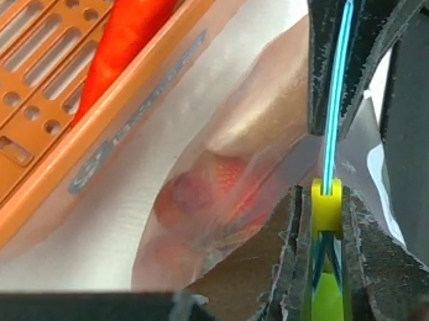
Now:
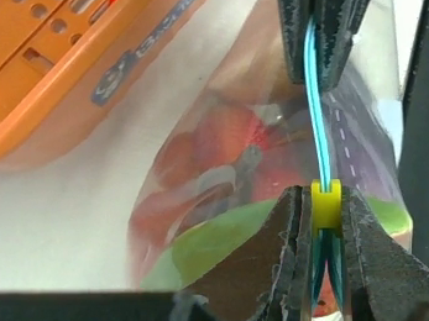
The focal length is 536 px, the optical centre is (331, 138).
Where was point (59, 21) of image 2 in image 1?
[33, 108]
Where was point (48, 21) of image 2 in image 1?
[22, 108]
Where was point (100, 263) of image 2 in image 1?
out of view
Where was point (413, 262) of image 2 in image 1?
on the gripper
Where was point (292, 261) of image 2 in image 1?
on the gripper
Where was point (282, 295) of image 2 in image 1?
on the gripper
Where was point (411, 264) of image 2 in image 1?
on the gripper
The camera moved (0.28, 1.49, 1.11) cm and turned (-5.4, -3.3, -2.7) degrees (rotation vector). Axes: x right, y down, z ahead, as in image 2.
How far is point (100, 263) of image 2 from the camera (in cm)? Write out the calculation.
In image 1: out of view, so can't triangulate
Estimated depth ≈ 35.6 cm
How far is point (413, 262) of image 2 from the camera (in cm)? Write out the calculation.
In image 1: it moves with the camera, so can't triangulate
Estimated depth ≈ 9.2 cm
